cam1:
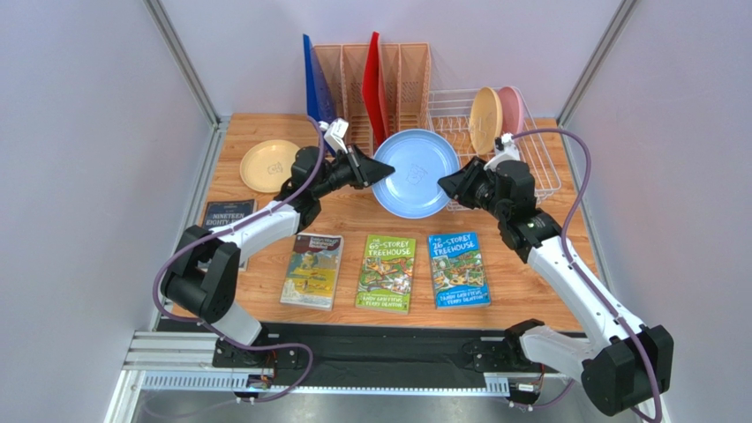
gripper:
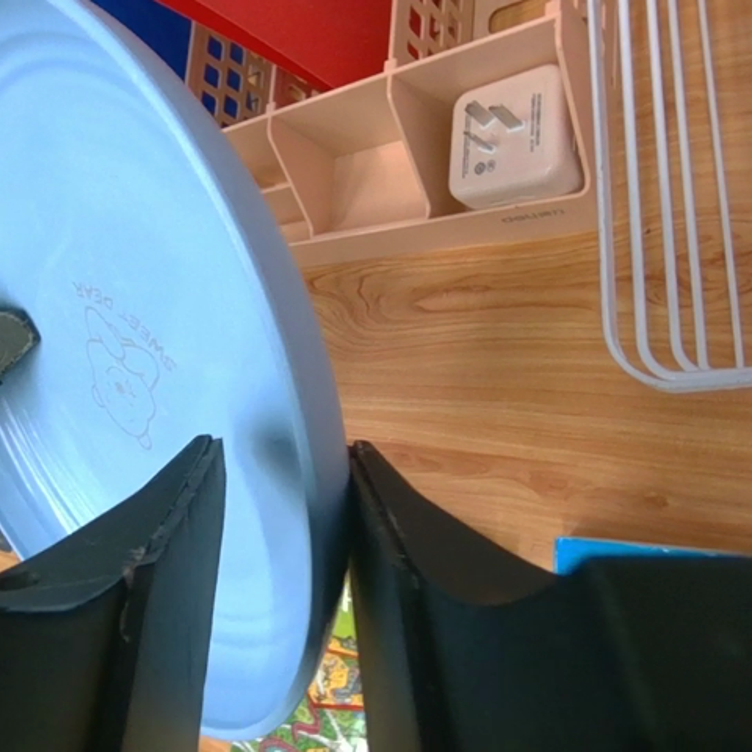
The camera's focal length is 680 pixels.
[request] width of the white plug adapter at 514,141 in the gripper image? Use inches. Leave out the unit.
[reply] 2.2
